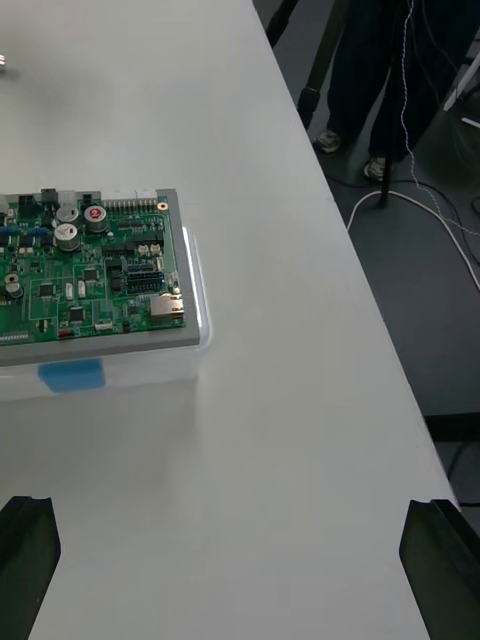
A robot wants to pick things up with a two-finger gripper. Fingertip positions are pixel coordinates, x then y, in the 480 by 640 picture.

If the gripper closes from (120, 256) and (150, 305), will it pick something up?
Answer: No

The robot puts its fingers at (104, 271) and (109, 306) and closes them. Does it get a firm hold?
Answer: No

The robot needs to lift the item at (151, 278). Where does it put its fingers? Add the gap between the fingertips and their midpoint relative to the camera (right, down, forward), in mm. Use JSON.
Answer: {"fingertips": [[133, 265], [138, 299]], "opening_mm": 33, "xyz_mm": [-79, -32, 318]}

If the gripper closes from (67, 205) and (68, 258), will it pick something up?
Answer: Yes

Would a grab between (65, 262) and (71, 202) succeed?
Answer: Yes

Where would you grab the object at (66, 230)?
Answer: [[69, 264], [72, 200]]

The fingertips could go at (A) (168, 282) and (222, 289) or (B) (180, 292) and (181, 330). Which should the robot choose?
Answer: B

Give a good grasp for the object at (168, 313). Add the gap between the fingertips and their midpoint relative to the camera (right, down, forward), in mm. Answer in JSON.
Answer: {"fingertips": [[165, 289], [169, 335]], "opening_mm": 41, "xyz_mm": [-52, -7, 309]}

